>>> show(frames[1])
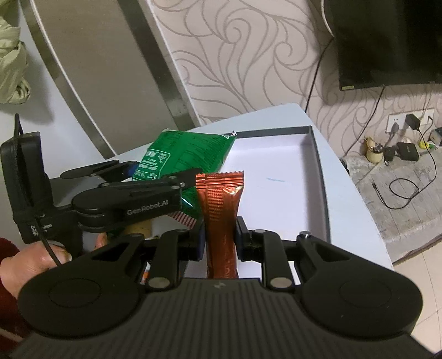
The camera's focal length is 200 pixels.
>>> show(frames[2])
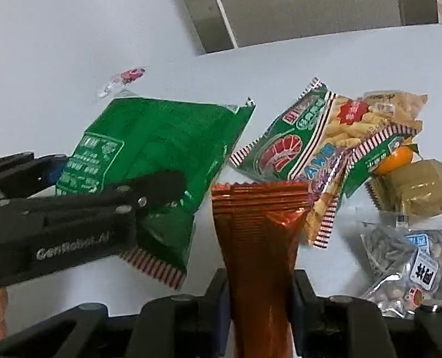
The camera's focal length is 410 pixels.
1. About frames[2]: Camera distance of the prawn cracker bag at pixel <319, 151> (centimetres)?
Roughly 28.0 cm.
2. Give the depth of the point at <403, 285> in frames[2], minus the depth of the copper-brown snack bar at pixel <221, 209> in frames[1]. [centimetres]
10.8 cm.
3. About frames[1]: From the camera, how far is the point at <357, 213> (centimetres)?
Roughly 23.1 cm.
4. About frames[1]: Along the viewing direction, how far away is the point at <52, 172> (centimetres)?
Roughly 60.5 cm.
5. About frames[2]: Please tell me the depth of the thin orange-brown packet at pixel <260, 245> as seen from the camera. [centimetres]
Roughly 12.5 cm.
